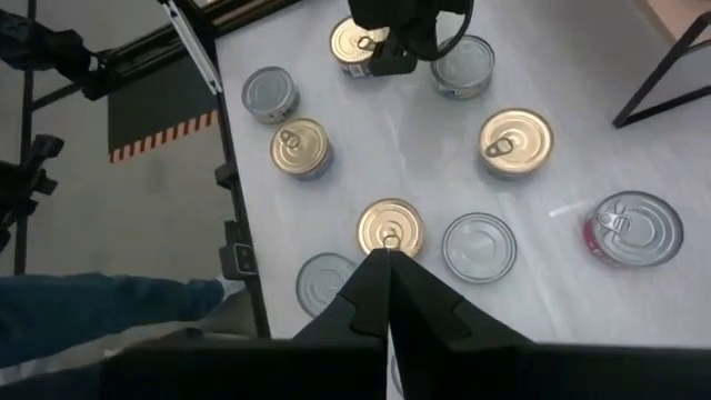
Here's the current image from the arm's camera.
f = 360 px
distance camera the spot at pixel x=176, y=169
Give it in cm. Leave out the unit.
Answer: 173.5
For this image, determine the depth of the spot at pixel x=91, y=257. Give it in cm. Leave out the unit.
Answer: 173.5
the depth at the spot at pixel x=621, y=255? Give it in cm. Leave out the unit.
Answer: 39.2
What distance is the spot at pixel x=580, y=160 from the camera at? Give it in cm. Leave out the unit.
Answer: 45.7
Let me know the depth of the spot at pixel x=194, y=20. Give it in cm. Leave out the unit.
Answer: 62.1
